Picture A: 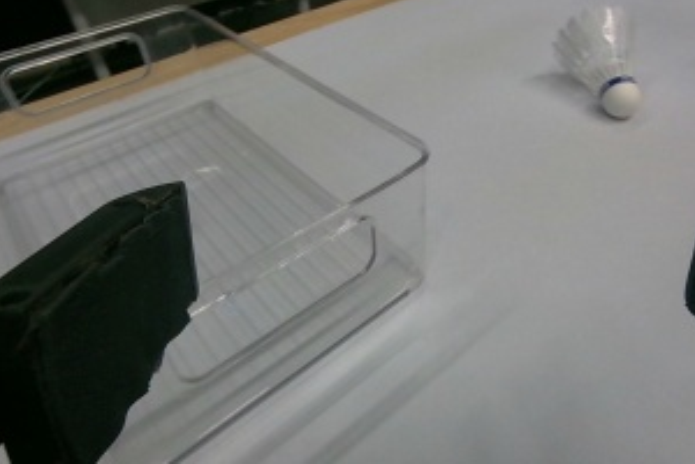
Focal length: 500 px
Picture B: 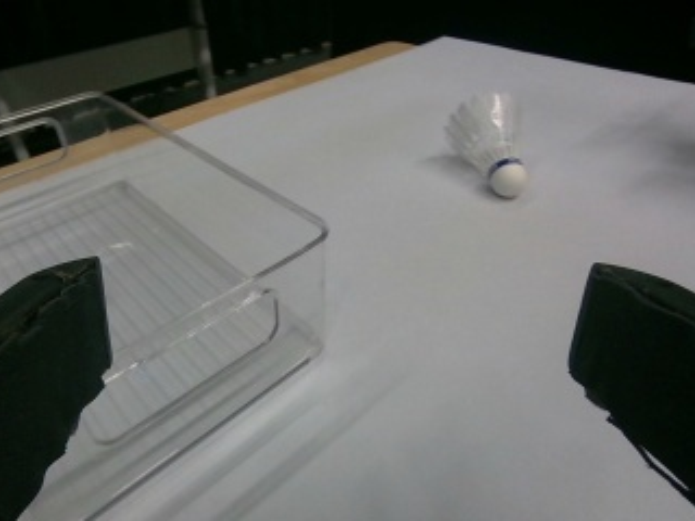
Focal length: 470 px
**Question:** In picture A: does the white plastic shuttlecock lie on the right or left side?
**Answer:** Right

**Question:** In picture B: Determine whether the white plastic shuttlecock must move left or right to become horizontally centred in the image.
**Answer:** Left

